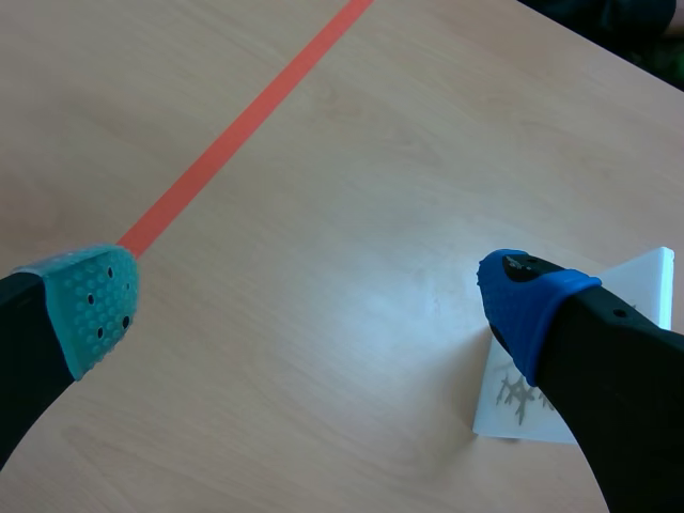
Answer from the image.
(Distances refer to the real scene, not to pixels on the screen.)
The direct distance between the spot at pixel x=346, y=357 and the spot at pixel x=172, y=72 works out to 11.7 inches.
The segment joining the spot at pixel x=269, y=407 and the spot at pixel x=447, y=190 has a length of 9.5 inches.
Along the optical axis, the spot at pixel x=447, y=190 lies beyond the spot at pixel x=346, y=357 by 3.1 inches.
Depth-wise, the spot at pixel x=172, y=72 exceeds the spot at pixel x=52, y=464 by 5.1 inches.
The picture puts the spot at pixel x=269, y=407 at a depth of 11.2 inches.
